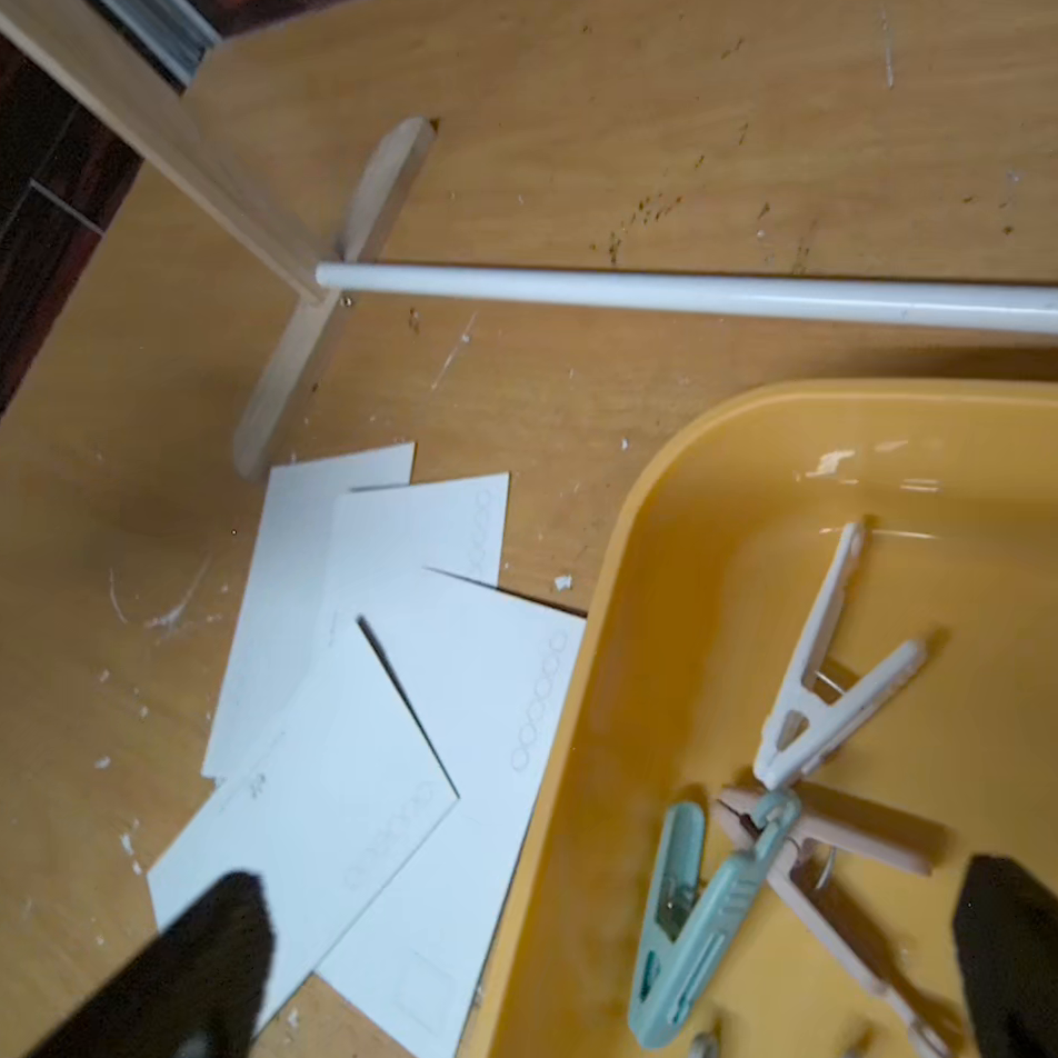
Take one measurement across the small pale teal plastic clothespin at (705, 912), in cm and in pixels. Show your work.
True span: about 2.6 cm
Endpoints: (652, 883), (735, 929)
Span in pixels = sqrt((735 - 652)^2 + (929 - 883)^2) = 95 px
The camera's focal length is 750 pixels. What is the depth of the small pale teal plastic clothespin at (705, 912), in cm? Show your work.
Depth = focal length * true span / span in pixels = 750 * 2.6 / 95 = 20.5 cm
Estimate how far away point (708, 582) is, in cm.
24.0
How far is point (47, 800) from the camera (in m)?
0.38
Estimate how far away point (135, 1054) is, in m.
0.07
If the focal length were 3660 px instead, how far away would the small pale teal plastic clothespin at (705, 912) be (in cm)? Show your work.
Depth = focal length * true span / span in pixels = 3660 * 2.6 / 95 = 100.2 cm
